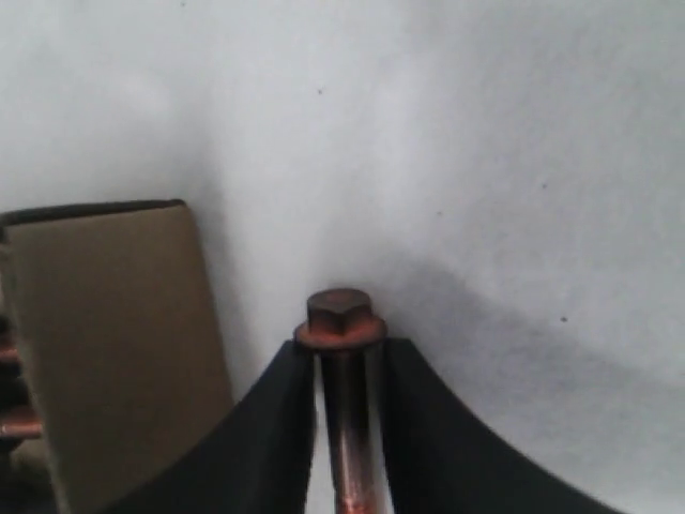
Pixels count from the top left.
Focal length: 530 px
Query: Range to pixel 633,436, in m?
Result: 0.104 metres
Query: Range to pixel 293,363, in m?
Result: 0.102 metres
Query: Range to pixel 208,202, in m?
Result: 0.127 metres
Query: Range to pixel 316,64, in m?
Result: 0.115 metres
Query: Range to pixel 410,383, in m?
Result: 0.094 metres
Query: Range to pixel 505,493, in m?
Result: 0.063 metres
